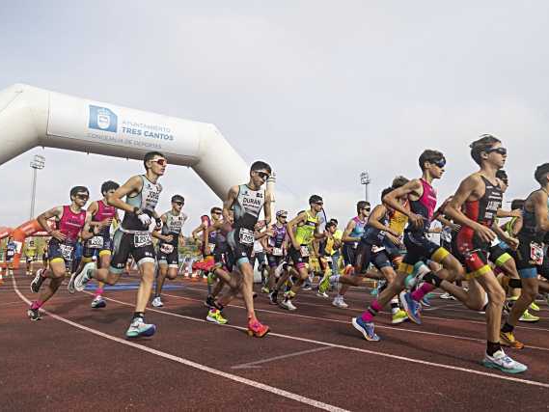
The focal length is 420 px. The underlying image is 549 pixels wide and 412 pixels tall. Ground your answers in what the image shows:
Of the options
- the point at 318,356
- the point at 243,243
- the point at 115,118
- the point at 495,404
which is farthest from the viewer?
the point at 115,118

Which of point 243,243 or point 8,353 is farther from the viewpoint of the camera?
point 243,243

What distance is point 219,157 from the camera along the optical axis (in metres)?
17.0

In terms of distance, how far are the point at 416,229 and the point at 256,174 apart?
231 cm

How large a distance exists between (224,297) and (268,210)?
4.94 feet

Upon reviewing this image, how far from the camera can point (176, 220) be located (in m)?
9.76

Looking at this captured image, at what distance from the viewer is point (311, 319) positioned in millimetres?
6901

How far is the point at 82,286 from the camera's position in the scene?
27.7 feet

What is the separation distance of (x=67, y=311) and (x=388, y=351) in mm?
6100

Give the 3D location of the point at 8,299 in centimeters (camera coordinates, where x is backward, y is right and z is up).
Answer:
(-998, -626, -220)

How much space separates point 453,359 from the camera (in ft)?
13.3

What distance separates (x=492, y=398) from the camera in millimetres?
2910

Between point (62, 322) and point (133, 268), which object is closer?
point (62, 322)

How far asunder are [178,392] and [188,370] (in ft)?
2.02

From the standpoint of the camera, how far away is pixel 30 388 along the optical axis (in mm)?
3273

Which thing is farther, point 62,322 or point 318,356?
point 62,322

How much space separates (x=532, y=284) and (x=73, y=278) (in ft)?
28.2

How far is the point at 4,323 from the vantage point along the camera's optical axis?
6422mm

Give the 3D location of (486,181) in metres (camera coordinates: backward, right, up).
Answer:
(-4.15, 2.14, 0.24)

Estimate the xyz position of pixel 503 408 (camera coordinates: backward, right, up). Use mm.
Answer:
(-2722, 1512, -1340)

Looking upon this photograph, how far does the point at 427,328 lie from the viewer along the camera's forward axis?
5986mm

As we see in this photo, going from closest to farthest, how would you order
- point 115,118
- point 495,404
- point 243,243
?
point 495,404, point 243,243, point 115,118

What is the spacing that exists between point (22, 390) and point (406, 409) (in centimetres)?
284
